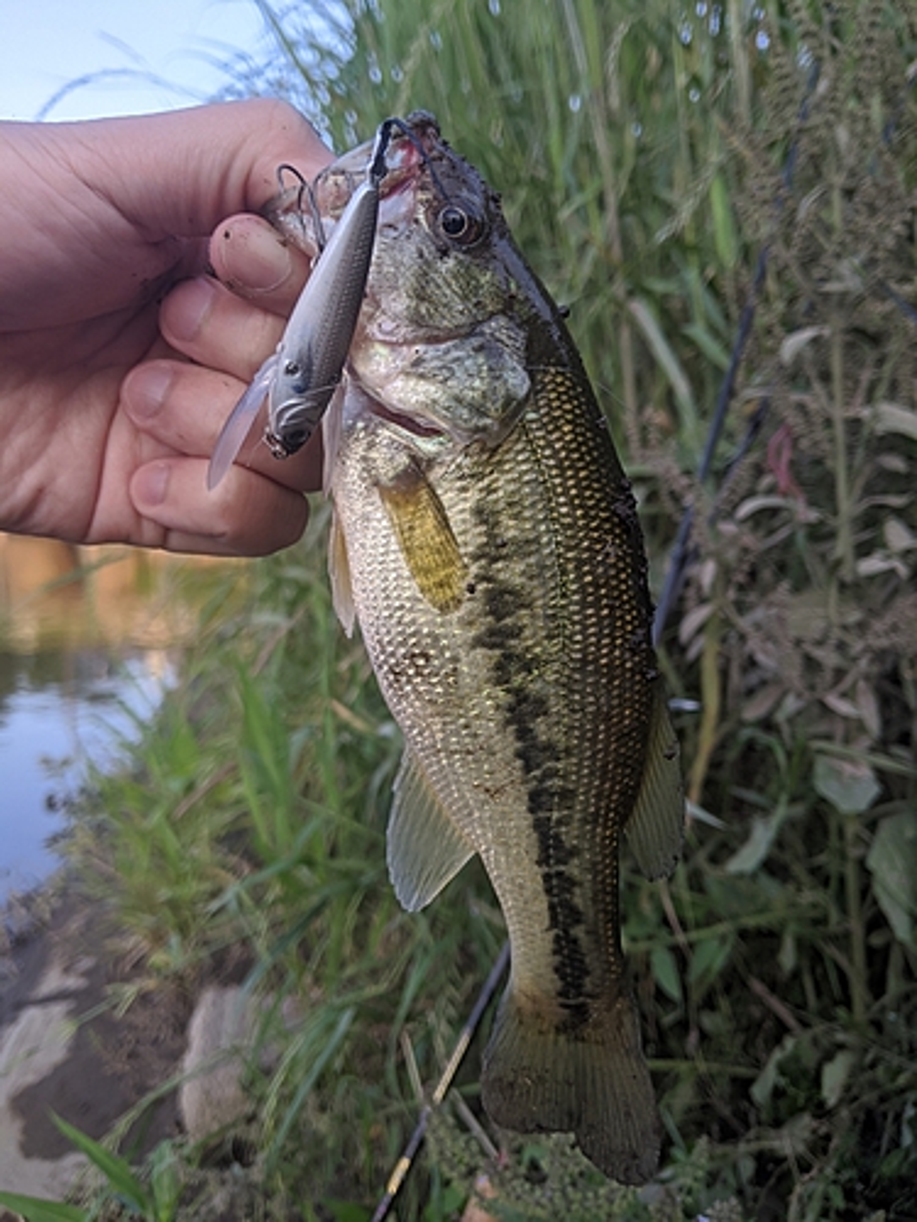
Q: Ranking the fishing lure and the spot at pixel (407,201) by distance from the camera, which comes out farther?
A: The spot at pixel (407,201).
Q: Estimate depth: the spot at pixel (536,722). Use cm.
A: 35.1cm.
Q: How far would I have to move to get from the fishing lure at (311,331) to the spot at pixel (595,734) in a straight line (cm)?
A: 13.0cm.
